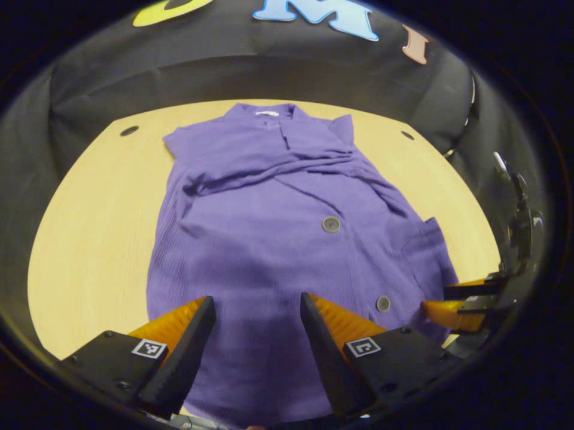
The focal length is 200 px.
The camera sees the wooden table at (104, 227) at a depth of 6.9 inches.
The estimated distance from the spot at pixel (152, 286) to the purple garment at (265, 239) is 5.3 inches.
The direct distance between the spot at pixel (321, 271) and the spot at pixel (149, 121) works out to 23.2 inches.
